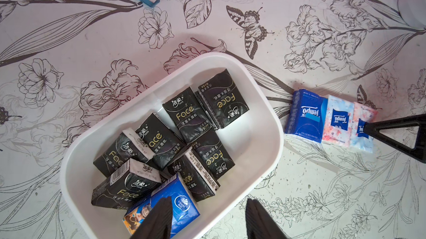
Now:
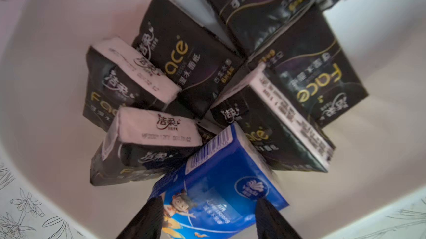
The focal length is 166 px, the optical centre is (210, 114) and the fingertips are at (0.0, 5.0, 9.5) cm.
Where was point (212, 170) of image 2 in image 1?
[165, 192]
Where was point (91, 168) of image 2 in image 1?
[93, 195]
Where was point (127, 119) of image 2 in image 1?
[132, 163]
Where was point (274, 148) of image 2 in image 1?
[194, 185]
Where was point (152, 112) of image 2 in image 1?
[141, 162]
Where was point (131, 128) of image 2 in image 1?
[134, 167]
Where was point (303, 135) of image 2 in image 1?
[205, 177]
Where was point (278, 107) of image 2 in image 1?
[195, 164]
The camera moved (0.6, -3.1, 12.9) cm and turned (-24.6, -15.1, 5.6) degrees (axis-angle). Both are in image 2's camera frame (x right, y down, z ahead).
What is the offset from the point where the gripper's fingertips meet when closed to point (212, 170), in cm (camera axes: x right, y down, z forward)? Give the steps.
Match in image 1: (165, 192)
Lens distortion: small, but non-square pixels can throw off triangulation
Estimated depth ≈ 8.7 cm
Right of the camera = (x − centre x) × depth ÷ focal length = (212 − 210) × 8.7 ÷ 166 = 0.1 cm
Down from the camera = (y − centre y) × depth ÷ focal length = (170 − 114) × 8.7 ÷ 166 = 2.9 cm
From the fingertips = (right, down, depth) − fingertips = (0.1, 2.9, 8.7) − (0.0, 5.0, 9.5) = (0.1, -2.1, -0.8) cm
Between the fingers? no
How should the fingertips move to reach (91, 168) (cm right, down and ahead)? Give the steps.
Match in image 1: (93, 195)
Lens distortion: small
With the camera's turn undone = (93, 195) rotated by (24.6, 15.1, -5.6) degrees = (161, 120)
Disparity in x = 161 − 91 = 70 px
Pixels from centre = 161 − 210 = -49 px
Depth = (focal length × move right − pixels from centre × move ahead) ÷ disparity = (166 × 0.6 − (-49) × 12.9) ÷ 70 = (99.6 − (-632.1)) ÷ 70 = 731.7 ÷ 70 = 10.5 cm
Right of the camera ≈ -7.5 cm
Down from the camera ≈ 3.2 cm
From the fingertips = (right, down, depth) − fingertips = (-7.5, 3.2, 10.5) − (0.0, 5.0, 9.5) = (-7.5, -1.8, 1.0) cm
Between the fingers? no
